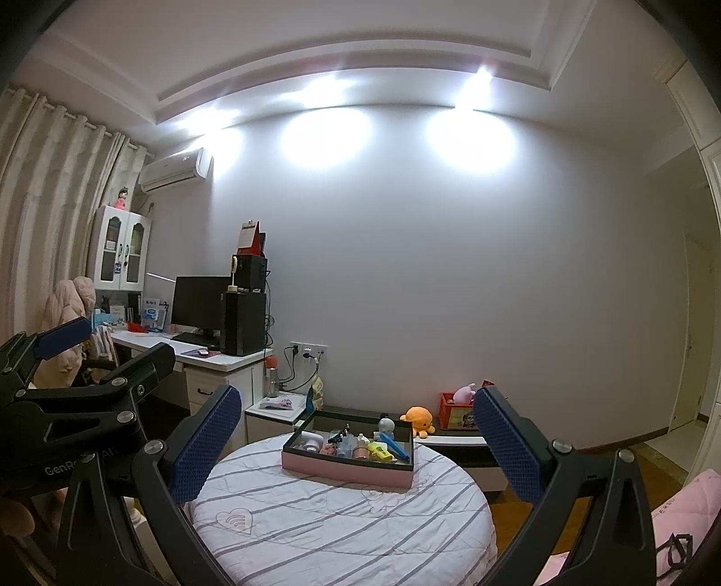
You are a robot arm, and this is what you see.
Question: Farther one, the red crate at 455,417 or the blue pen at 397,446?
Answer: That would be the red crate.

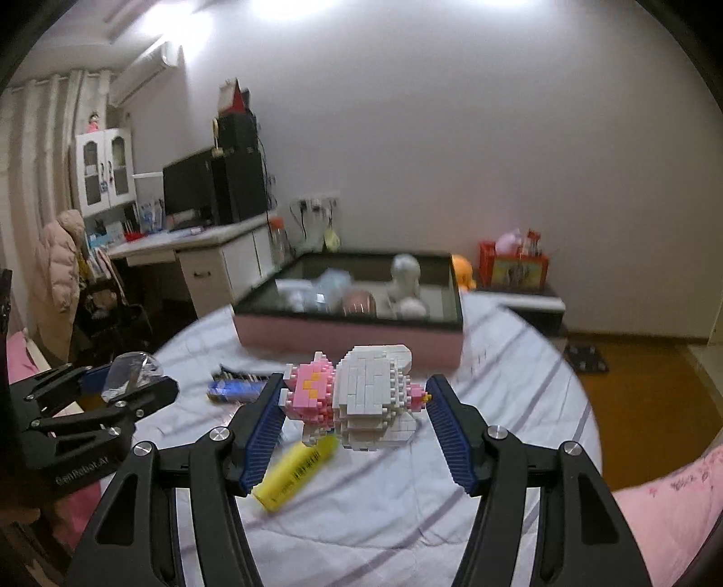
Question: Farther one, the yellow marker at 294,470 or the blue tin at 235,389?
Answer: That would be the blue tin.

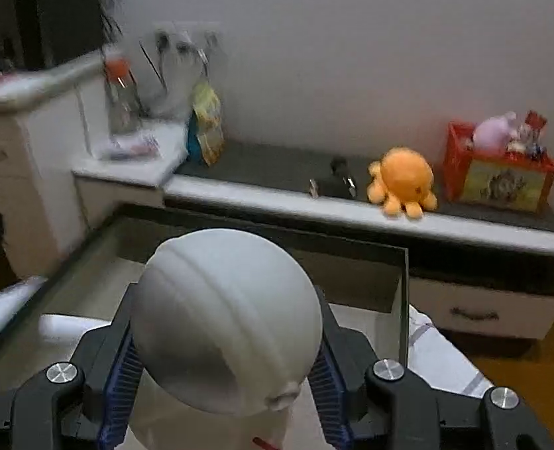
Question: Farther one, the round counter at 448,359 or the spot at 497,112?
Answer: That would be the spot at 497,112.

